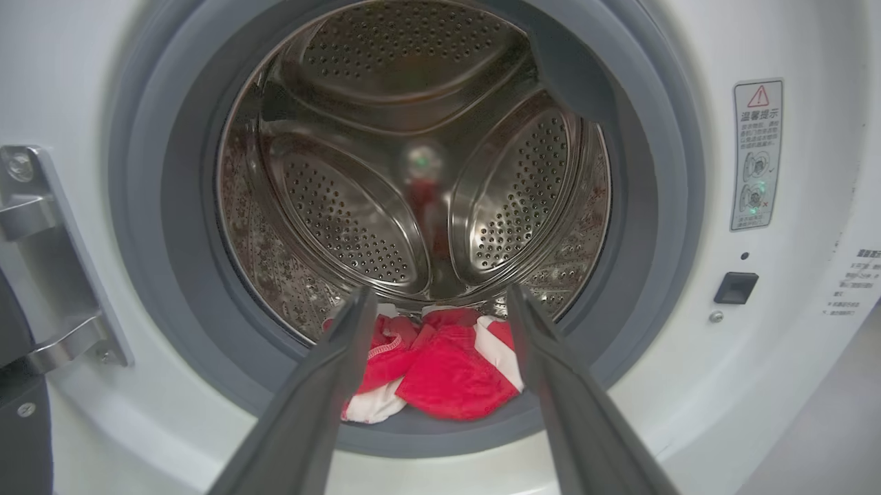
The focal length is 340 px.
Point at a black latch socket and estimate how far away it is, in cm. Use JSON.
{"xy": [734, 288], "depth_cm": 19.7}
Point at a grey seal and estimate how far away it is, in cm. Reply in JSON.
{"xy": [185, 309], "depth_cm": 19.2}
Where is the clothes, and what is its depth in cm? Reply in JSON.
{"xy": [448, 371], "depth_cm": 28.1}
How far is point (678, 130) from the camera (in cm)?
15.5
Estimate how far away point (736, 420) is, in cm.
22.4
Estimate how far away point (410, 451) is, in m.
0.26
